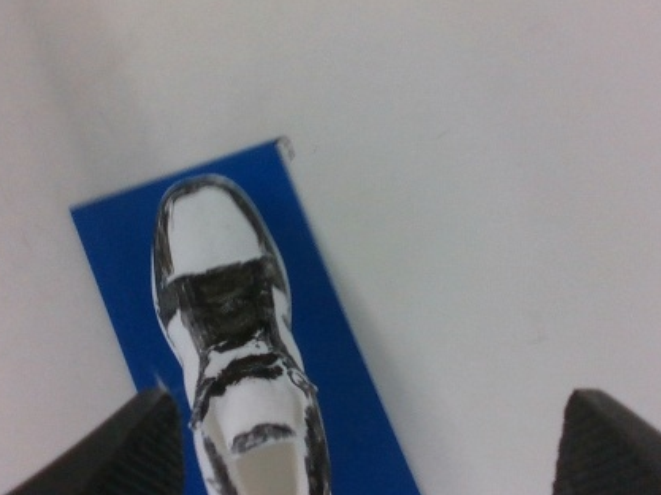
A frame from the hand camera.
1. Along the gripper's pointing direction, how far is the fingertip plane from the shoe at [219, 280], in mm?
Approximately 141mm.
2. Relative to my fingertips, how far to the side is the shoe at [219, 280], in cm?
Left 4.8cm.
